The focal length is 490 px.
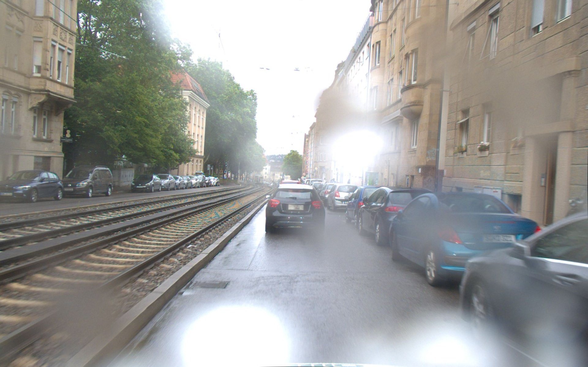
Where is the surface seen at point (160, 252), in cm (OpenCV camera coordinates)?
(-298, 149, 1066)

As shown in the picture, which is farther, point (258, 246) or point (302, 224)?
point (302, 224)

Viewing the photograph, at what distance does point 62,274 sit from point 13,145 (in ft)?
81.6

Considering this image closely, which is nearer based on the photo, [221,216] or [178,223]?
[178,223]

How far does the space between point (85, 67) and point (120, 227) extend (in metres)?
31.1

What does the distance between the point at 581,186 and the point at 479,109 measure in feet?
23.6

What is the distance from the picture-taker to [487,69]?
17531 millimetres

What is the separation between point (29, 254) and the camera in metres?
8.41

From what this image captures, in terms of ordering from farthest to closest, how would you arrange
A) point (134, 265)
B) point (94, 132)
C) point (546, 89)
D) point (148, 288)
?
point (94, 132) > point (546, 89) > point (134, 265) > point (148, 288)

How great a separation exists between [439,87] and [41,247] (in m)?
20.4

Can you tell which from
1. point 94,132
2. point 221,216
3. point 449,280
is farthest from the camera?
point 94,132

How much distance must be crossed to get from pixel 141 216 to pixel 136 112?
21943mm

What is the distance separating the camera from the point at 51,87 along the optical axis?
30.9 m

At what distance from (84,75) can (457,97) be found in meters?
30.3

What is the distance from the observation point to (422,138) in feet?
85.5

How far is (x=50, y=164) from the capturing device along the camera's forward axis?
110ft

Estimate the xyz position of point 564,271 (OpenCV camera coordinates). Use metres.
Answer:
(1.94, 0.63, 3.61)

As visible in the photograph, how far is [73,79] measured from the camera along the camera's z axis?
33.9 m

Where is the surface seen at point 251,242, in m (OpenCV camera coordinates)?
(-1.16, 1.47, 12.15)

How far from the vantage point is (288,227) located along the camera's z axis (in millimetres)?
13878

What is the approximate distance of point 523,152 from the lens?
14.6m

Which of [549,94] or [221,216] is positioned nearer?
[549,94]

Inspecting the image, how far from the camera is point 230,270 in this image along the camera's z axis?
850 centimetres
